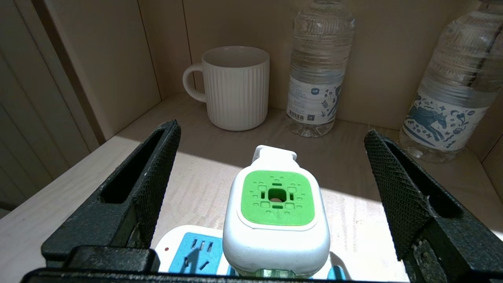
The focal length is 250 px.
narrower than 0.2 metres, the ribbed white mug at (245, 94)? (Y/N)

Y

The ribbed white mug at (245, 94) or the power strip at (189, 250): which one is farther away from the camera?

the ribbed white mug

